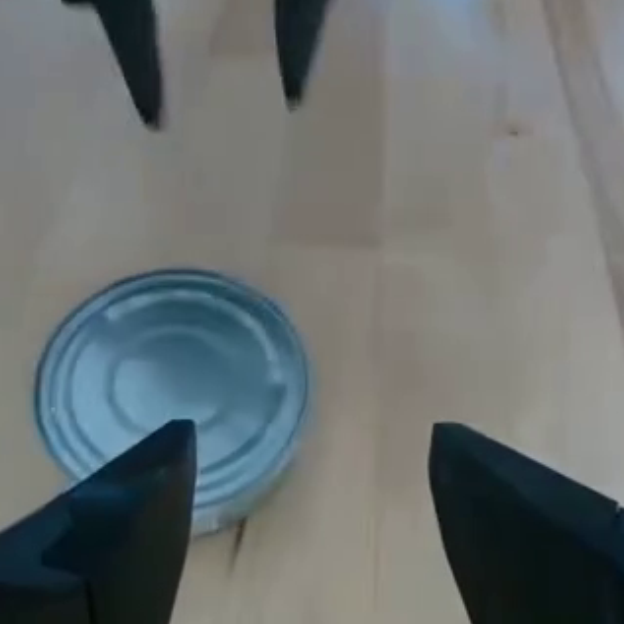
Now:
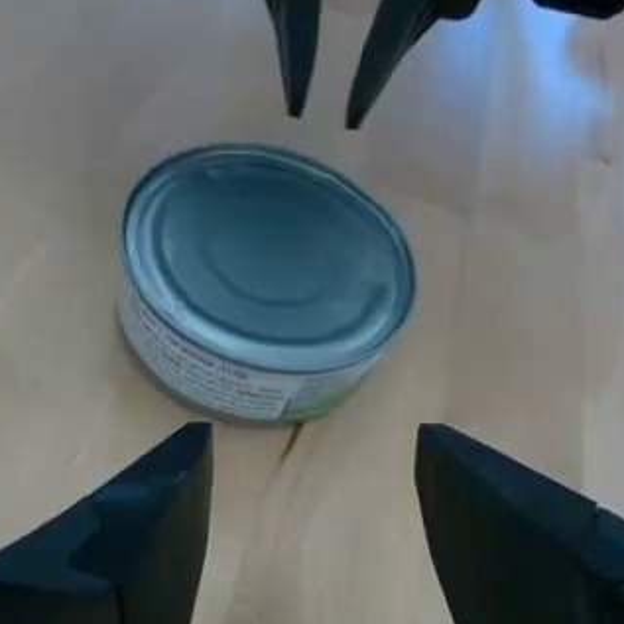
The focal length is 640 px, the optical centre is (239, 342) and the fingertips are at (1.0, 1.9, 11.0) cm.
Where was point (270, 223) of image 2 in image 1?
[169, 350]
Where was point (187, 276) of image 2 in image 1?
[97, 429]
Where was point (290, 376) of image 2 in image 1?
[211, 506]
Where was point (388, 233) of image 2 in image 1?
[281, 328]
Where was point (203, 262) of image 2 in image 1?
[112, 411]
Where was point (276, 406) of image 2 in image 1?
[211, 522]
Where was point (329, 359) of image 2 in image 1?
[243, 476]
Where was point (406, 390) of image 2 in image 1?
[338, 455]
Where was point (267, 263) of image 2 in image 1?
[170, 394]
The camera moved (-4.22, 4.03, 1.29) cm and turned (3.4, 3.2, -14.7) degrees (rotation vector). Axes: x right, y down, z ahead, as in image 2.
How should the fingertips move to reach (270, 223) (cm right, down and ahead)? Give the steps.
Match in image 1: (169, 350)
Lens distortion: small
Corrected for the turn = (169, 350) rotated by (-3.4, -3.2, 14.7) degrees = (128, 365)
Disparity in x = 128 - 270 = -142 px
Pixels from centre = 128 - 239 = -111 px
Depth = (focal length · move right - pixels from centre · move ahead) / disparity = (640 · (-4.22) - (-111) · 1.29) / (-142) = (-2700.8 - (-143.19)) / (-142) = -2557.61 / (-142) = 18.0 cm
Right of the camera = (x - centre x) · depth / focal length = (270 - 239) · 18.0 / 640 = 0.9 cm
Down from the camera = (y - centre y) · depth / focal length = (223 - 342) · 18.0 / 640 = -3.3 cm
Offset = (right, down, depth) - fingertips = (0.9, -3.3, 18.0) - (1.0, 1.9, 11.0) = (-0.1, -5.2, 7.0) cm
Between the fingers? no
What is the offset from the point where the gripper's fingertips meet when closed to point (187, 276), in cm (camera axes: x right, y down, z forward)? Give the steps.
Match in image 1: (97, 429)
Lens distortion: small
Corrected for the turn = (97, 429) rotated by (-3.4, -3.2, 14.7) degrees = (35, 425)
Disparity in x = 35 - 187 = -152 px
Pixels from centre = 35 - 239 = -204 px
Depth = (focal length · move right - pixels from centre · move ahead) / disparity = (640 · (-4.22) - (-204) · 1.29) / (-152) = (-2700.8 - (-263.16)) / (-152) = -2437.64 / (-152) = 16.0 cm
Right of the camera = (x - centre x) · depth / focal length = (187 - 239) · 16.0 / 640 = -1.3 cm
Down from the camera = (y - centre y) · depth / focal length = (276 - 342) · 16.0 / 640 = -1.6 cm
Offset = (right, down, depth) - fingertips = (-1.3, -1.6, 16.0) - (1.0, 1.9, 11.0) = (-2.3, -3.5, 5.0) cm
Between the fingers? no
